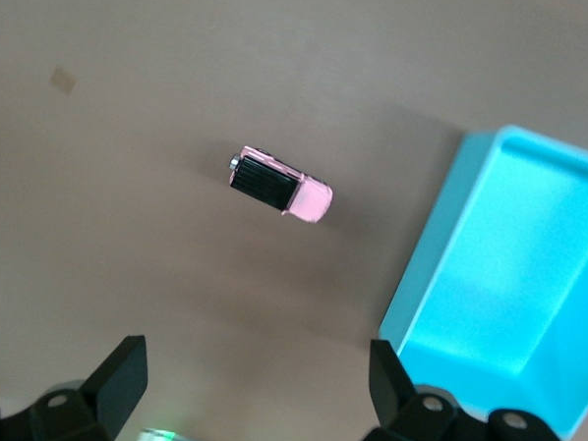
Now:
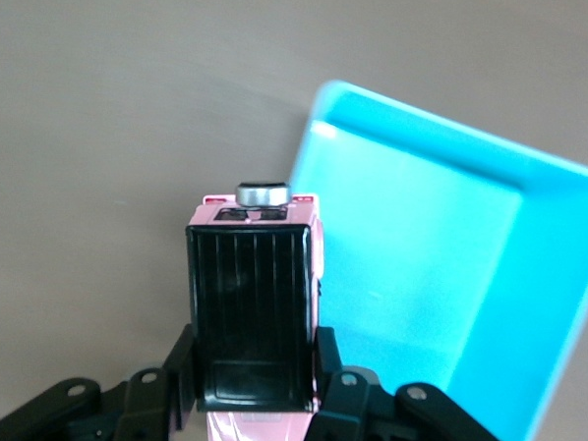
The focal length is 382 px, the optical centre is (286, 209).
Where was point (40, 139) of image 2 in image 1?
[275, 149]
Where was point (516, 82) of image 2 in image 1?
out of view
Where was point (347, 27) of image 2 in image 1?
[504, 68]
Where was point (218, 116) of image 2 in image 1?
[400, 134]
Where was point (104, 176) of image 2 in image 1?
[316, 175]
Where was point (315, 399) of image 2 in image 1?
moved
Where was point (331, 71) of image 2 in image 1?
[488, 102]
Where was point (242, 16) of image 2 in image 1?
[425, 61]
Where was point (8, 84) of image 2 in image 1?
[256, 111]
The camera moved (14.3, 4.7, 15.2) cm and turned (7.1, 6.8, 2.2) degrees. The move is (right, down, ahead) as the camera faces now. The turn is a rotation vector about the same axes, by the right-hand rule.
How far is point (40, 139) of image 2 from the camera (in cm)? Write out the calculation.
Same point in image 1: (275, 149)
Lens distortion: small
Without the rotation = (275, 149) rotated by (-7.1, -6.8, -2.2) degrees = (228, 198)
Parallax in x = 228 - 40 = 188 px
Pixels from centre = 228 - 286 = -58 px
Depth = (focal length * move right - pixels from centre * move ahead) / parallax = (382 * 14.3 - (-58) * 15.2) / 188 = (5462.6 - (-881.6)) / 188 = 6344.2 / 188 = 33.7 cm
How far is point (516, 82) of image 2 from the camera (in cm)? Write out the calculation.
Same point in image 1: out of view, so can't triangulate
Estimated depth: about 36.3 cm
